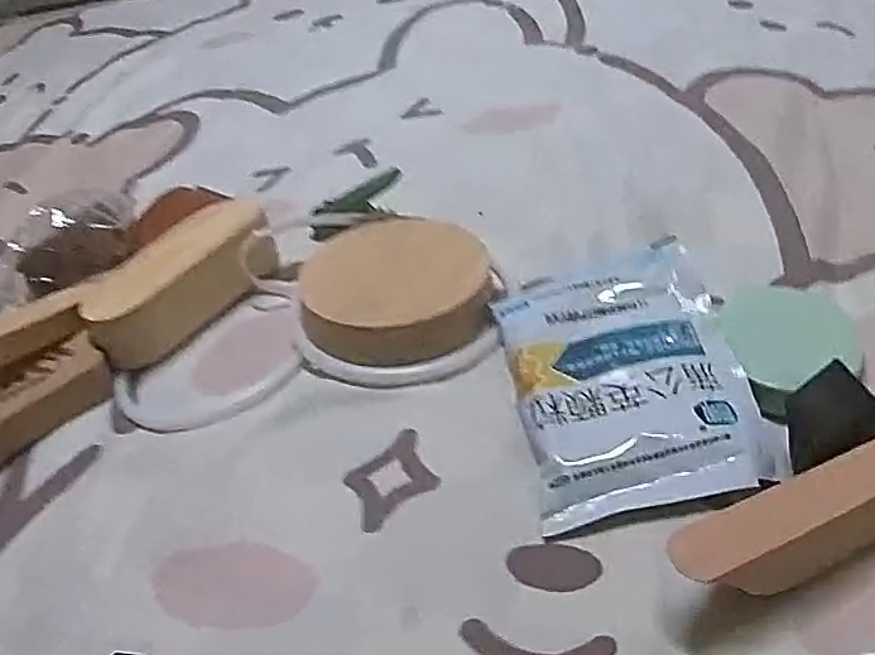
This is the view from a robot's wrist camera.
If the arm on the image's left takes whichever of the two is further left, which does it take, the blue-white sachet near <630, 385> or the green disc?
the blue-white sachet
If I exchange the positions of the round wooden lid and the blue-white sachet near <630, 385>, which way does the blue-white sachet near <630, 385> travel in this photo, left or right?
left
Numbering them 1 and 2 from the right in this photo, which gets number 1, the round wooden lid or the green disc?
the green disc
